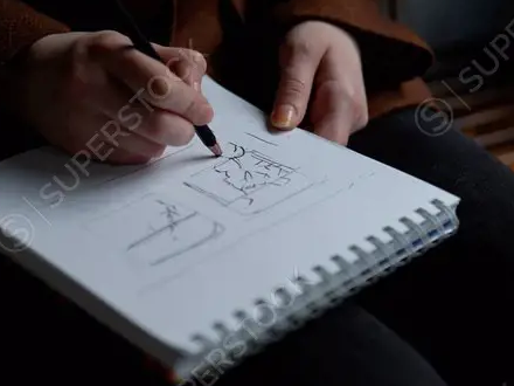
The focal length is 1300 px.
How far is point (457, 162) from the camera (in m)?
0.791
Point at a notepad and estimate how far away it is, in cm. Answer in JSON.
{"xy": [203, 232], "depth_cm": 65.6}
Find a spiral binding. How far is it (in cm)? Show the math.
Location: (328, 283)
Endpoints: (195, 358), (453, 214)
Size in the image = √((453 − 195)² + (358 − 214)²) = 295 px
Actual size ≈ 14.5 cm
Distance from the camera = focal length × actual size / size in the image = 1300 × 14.5 / 295 = 63.9 cm
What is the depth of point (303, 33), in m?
0.813
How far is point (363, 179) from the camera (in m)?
0.697
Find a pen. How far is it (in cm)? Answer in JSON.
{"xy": [141, 40], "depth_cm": 69.1}
